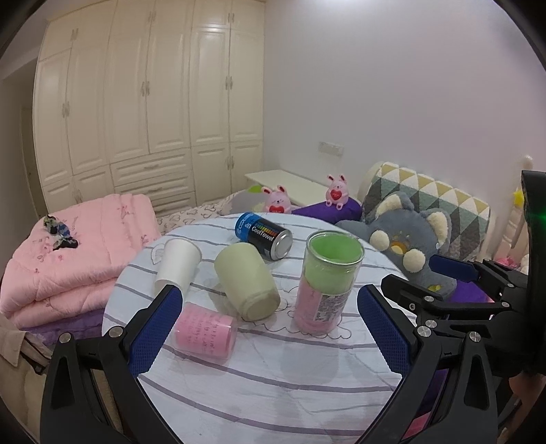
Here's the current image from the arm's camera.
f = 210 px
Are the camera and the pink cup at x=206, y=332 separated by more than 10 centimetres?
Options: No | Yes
Yes
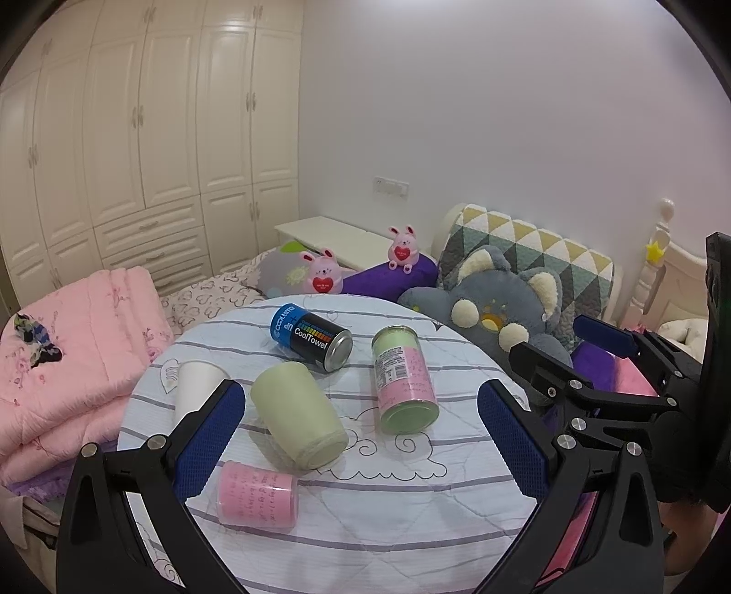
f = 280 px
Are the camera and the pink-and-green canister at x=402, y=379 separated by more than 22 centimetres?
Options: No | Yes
Yes
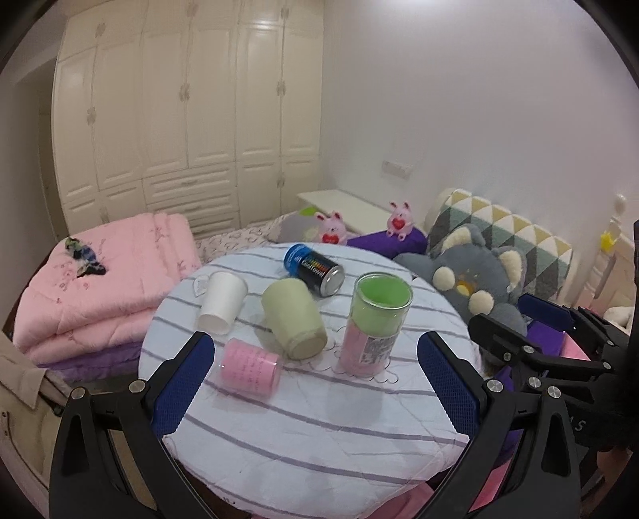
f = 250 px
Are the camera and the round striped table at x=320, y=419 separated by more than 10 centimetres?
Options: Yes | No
Yes
